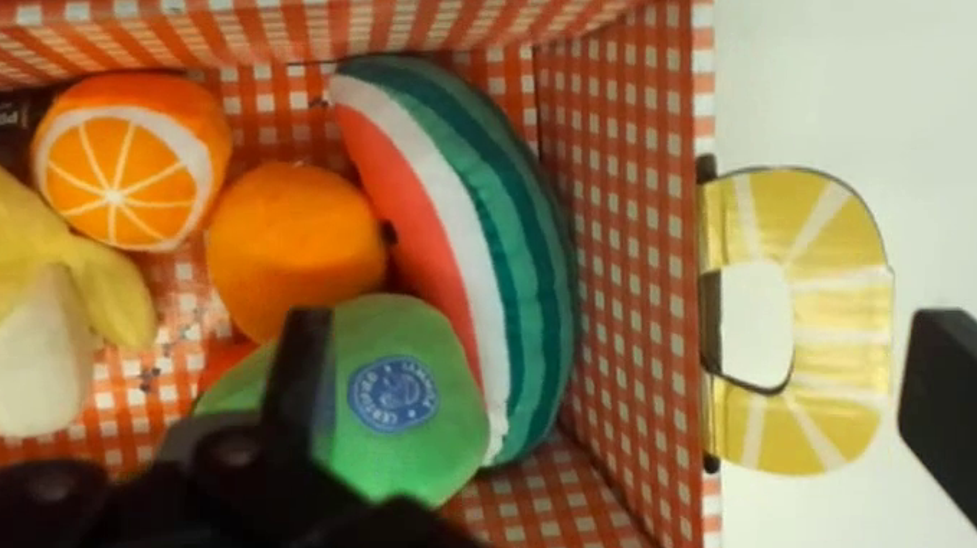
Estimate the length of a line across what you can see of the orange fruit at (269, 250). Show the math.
True size ~ 5.1 cm
Edges: (210, 279), (370, 203)
Size in the image = sqrt((370 - 210)**2 + (279 - 203)**2) = 177 px
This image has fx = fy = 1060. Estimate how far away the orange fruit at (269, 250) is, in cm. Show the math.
Depth = focal length * true size / size in the image = 1060 * 5.1 / 177 = 30.5 cm
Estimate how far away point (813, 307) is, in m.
0.25
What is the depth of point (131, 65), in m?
0.30
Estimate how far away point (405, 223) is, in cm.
29.2
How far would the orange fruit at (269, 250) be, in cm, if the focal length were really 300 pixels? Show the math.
Depth = focal length * true size / size in the image = 300 * 5.1 / 177 = 8.6 cm
